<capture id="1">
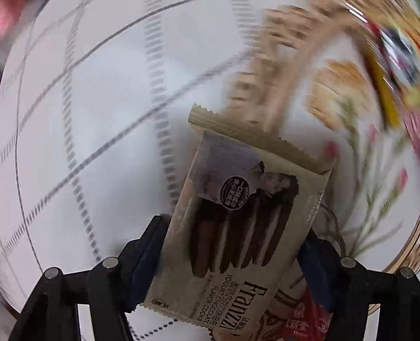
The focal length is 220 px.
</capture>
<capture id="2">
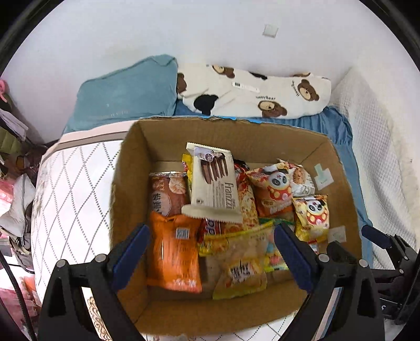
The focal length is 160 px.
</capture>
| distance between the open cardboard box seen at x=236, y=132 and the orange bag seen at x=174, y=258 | 7.6 inches |
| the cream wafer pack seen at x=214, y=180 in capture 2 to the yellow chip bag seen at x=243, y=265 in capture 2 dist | 4.5 inches |
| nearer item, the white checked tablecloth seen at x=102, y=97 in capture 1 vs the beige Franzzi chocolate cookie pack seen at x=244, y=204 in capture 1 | The beige Franzzi chocolate cookie pack |
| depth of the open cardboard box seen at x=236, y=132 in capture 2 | 8.9 inches |
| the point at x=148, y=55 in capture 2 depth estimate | 27.2 inches |
